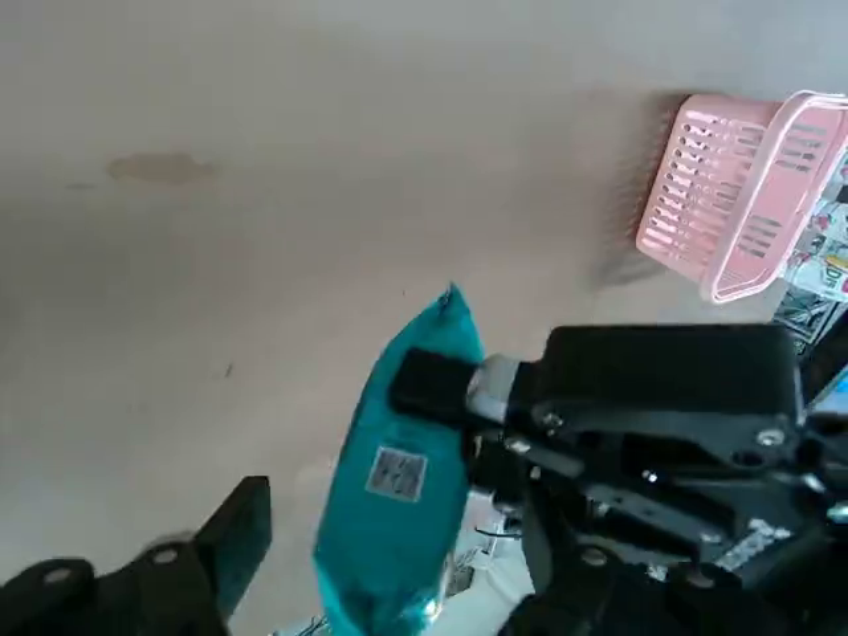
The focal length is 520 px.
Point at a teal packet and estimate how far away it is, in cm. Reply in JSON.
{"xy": [399, 490], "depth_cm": 16.5}
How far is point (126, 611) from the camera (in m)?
0.09
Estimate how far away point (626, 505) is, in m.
0.16
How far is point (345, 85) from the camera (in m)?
0.44
